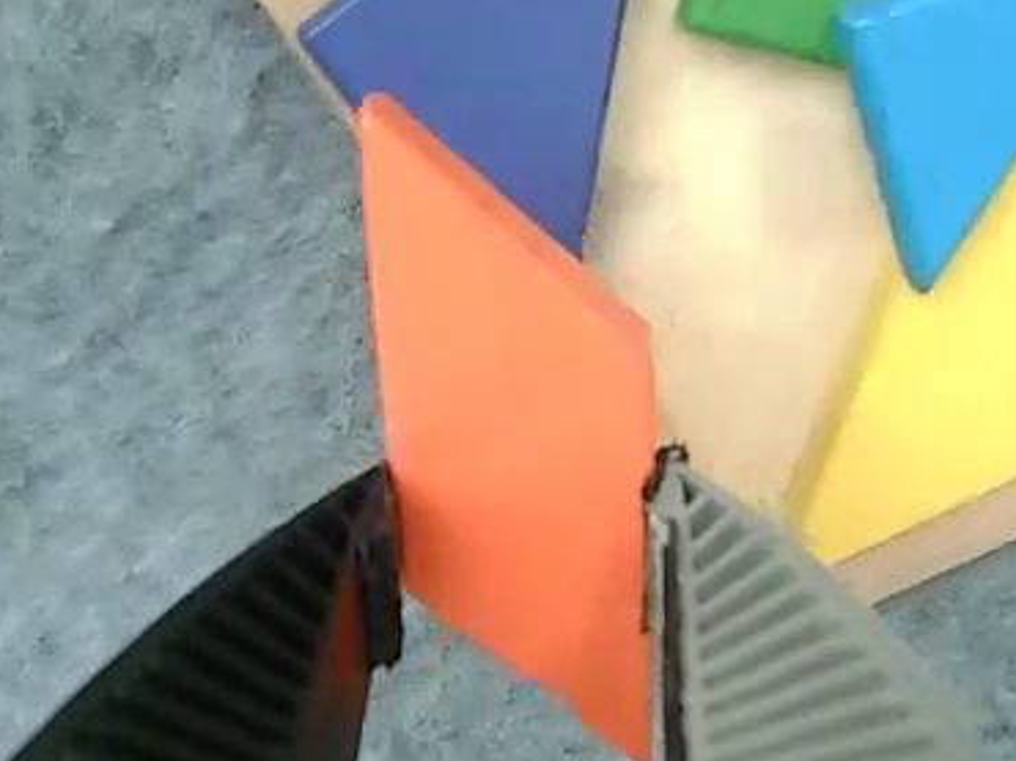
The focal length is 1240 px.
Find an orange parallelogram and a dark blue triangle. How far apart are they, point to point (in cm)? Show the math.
Orange parallelogram: pixel (498, 355), depth ≈ 12.7 cm
Dark blue triangle: pixel (509, 23), depth ≈ 13.3 cm
Gap across the image ≈ 3.5 cm
Depth gap = 13.3 - 12.7 = 0.6 cm
Straight-line distance = sqrt(gap across the image^2 + depth gap^2) = sqrt(3.5^2 + 0.6^2) = 3.6 cm
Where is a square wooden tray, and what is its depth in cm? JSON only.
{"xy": [1000, 515], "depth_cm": 16.6}
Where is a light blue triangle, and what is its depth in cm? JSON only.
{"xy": [976, 53], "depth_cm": 12.9}
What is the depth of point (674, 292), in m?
0.159
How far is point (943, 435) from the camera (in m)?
0.160
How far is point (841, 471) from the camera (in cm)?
16.3
